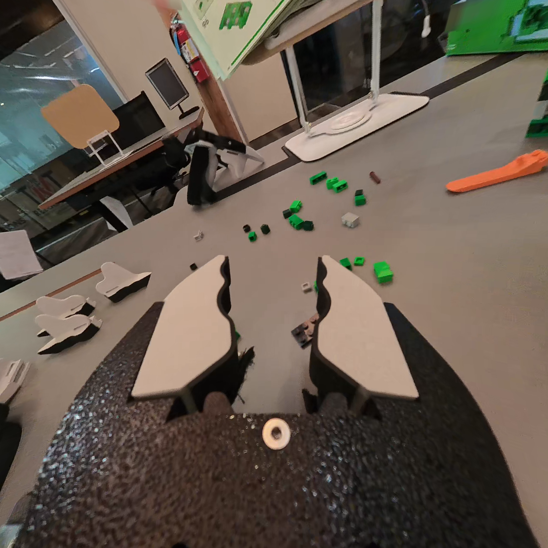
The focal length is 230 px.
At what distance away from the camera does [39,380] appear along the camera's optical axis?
0.318 metres

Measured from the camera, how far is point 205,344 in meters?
0.074

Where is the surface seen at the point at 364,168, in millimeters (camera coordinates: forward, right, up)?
(315, 124, 144)

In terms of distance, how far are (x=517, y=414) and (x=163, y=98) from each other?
3.031m

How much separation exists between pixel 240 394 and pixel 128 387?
12.2 centimetres

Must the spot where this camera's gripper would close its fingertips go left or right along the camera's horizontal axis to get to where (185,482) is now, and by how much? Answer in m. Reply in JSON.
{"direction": "left", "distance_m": 0.017}

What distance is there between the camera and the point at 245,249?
11.53 inches

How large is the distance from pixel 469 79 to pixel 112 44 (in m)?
3.849

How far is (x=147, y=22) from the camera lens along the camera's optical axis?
2.538 m

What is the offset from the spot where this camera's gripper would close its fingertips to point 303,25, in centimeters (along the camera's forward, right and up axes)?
(17.5, 4.1, 33.5)

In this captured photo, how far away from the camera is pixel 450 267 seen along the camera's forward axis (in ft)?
0.569

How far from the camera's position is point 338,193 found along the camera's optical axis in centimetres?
29.8

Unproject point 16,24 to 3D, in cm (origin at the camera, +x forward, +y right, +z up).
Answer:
(241.7, -271.0, 262.3)

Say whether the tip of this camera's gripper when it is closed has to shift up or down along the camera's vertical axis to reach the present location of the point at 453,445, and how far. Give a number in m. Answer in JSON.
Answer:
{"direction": "down", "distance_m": 0.047}

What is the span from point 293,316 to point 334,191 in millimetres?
190

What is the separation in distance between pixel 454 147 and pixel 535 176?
0.319 feet

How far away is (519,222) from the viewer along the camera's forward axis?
0.176 m

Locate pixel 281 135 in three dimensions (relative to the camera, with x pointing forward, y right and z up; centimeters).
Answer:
(313.7, 9.9, 189.0)

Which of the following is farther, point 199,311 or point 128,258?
point 128,258

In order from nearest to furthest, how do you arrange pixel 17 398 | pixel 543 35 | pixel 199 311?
pixel 199 311 → pixel 17 398 → pixel 543 35

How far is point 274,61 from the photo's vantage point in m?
2.974

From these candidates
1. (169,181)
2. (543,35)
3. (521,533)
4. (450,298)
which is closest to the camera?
(521,533)

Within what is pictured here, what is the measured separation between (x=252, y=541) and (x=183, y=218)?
1.526 feet

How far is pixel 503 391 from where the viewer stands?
11.8cm

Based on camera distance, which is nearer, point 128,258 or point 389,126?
point 389,126

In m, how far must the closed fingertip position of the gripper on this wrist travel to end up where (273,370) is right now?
0.086

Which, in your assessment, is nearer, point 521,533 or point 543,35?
point 521,533
